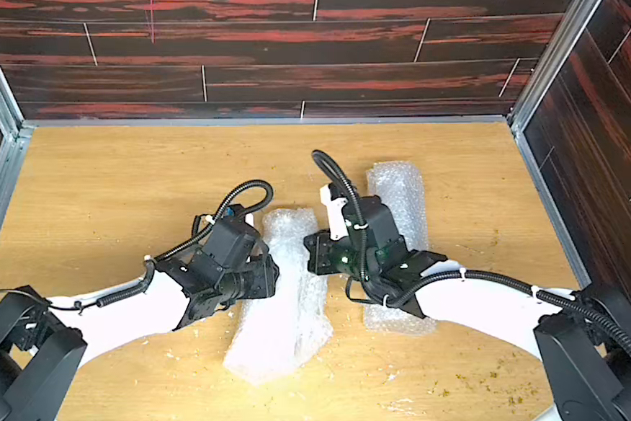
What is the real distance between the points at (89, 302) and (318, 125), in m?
0.82
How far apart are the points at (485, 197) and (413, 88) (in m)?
0.28
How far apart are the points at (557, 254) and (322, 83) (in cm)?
57.8
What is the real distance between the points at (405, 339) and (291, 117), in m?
0.56
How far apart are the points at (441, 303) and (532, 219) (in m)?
0.59
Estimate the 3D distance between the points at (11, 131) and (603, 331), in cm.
118.6
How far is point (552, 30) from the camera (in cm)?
108.1
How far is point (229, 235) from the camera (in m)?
0.70
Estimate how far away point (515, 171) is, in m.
1.13
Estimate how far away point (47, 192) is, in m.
1.10
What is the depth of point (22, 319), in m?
0.47
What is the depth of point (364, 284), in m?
0.71
